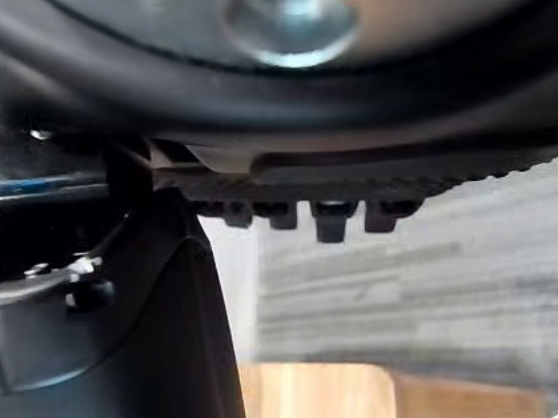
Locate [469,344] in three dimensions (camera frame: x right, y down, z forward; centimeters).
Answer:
(32.3, 23.0, 67.5)

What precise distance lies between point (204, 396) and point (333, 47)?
5.2cm

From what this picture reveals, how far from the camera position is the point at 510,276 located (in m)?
0.658

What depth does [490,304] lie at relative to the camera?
670mm

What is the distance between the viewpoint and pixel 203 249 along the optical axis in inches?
2.57

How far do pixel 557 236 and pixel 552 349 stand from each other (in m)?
0.171

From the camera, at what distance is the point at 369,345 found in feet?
2.614

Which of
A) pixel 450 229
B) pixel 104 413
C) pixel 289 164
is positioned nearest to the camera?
pixel 104 413

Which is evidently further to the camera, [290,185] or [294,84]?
[290,185]

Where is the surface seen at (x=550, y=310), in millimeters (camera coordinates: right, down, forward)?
(410, 155, 610)

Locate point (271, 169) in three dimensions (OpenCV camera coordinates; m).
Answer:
(-0.001, -0.006, 0.067)

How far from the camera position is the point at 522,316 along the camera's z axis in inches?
24.94

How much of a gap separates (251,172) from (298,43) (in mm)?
24

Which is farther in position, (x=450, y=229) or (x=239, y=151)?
(x=450, y=229)

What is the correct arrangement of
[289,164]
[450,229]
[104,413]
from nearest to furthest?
1. [104,413]
2. [289,164]
3. [450,229]

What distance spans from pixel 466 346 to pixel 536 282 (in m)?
0.151

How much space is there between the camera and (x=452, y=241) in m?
0.733

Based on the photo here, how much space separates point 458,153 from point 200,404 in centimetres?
5.5

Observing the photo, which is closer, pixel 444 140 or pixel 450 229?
pixel 444 140

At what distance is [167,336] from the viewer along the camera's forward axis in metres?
0.052

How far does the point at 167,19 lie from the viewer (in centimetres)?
4.8

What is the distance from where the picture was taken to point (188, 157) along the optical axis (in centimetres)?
6.6

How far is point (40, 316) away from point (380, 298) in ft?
2.677
